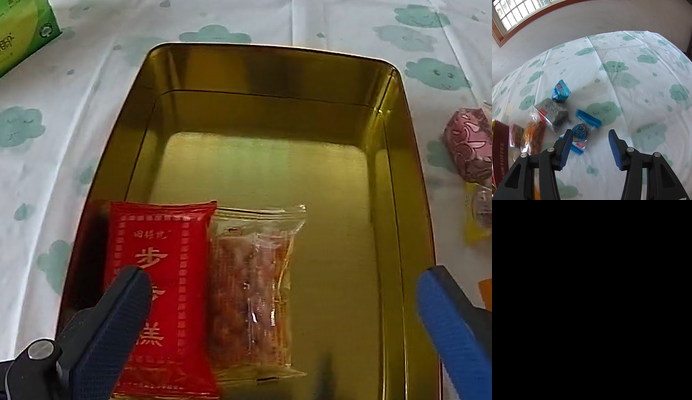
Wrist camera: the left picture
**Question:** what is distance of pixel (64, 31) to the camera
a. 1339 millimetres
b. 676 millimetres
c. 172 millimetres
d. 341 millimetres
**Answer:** d.

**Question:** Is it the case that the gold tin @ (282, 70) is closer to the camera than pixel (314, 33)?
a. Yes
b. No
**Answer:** a.

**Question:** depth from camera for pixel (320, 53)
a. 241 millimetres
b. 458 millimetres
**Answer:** a.

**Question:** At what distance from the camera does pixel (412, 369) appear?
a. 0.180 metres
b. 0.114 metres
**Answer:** a.

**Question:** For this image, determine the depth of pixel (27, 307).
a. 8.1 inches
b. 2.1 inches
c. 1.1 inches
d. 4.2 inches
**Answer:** a.

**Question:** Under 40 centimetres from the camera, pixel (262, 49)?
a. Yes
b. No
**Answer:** a.

